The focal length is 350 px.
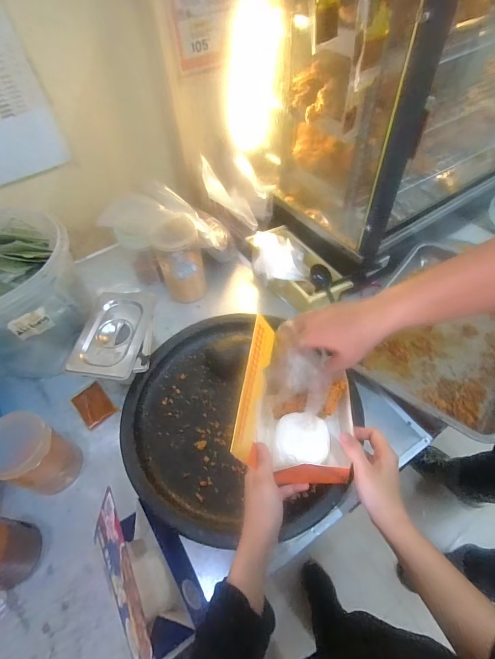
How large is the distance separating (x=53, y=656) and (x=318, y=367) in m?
0.504

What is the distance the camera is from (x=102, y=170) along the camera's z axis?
2.802ft

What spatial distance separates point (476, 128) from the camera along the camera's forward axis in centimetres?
80.5

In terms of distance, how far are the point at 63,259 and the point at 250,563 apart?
52.2 centimetres

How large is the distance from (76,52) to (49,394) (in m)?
0.682

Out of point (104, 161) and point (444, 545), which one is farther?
point (444, 545)

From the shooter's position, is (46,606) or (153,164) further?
(153,164)

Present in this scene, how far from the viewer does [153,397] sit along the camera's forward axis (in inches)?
22.83

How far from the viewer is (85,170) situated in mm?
829

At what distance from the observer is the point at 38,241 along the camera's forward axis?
0.648 m

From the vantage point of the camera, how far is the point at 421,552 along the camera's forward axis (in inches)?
15.00

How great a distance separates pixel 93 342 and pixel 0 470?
0.745 ft

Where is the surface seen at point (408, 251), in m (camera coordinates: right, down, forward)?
(0.356, -0.174, 0.768)

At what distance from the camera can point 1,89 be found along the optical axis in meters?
0.658

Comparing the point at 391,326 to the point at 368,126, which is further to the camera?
the point at 368,126

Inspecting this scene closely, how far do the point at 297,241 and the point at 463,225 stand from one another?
0.434 metres

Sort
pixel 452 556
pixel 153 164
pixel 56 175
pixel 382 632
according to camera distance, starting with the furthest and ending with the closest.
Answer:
pixel 452 556
pixel 153 164
pixel 56 175
pixel 382 632

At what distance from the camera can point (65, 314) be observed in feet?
2.002

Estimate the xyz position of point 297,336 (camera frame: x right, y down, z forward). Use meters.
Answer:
(0.064, 0.009, 0.446)

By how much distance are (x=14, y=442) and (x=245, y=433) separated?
335 millimetres

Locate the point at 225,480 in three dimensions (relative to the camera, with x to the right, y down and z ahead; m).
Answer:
(-0.033, 0.224, 0.513)

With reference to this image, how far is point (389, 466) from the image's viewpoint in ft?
1.379

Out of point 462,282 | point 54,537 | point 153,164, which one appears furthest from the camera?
point 153,164
